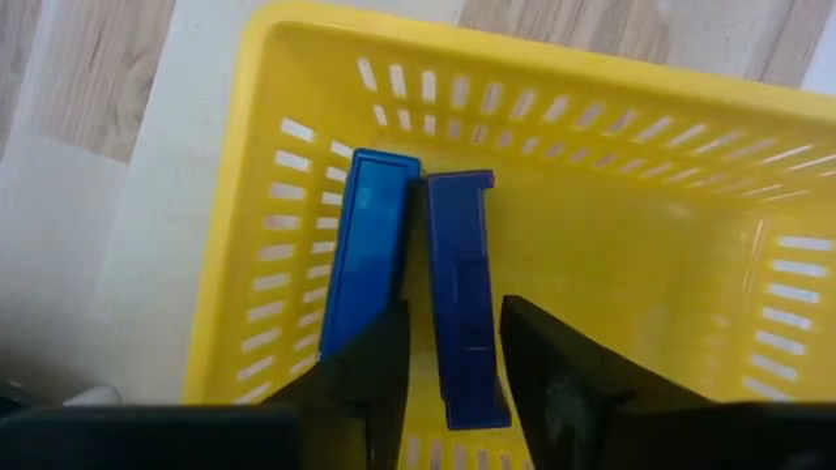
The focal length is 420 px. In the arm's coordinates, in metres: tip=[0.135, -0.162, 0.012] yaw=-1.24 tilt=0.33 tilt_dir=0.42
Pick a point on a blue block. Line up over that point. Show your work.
Blue block: at (463, 308)
Going straight down, the gripper lands at: (459, 312)
Gap right in the image ≈ -0.001 m
Gap up in the image ≈ 0.004 m
Image right, in the arm's axes = (cos(yaw), sin(yaw)) = (cos(-1.24), sin(-1.24)) = (0.325, -0.946)
Image up, in the arm's axes = (-sin(yaw), cos(yaw)) = (0.946, 0.325)
Move = gap right · image right + gap up · image up = -0.001 · (0.325, -0.946) + 0.004 · (0.946, 0.325) = (0.003, 0.002) m
New position = tip + move = (0.135, -0.162) + (0.003, 0.002) = (0.138, -0.160) m
Length of the move = √(0.003² + 0.002²) = 0.004 m
Lined up before moving (within 0.02 m)? 0.004 < 0.02, so yes
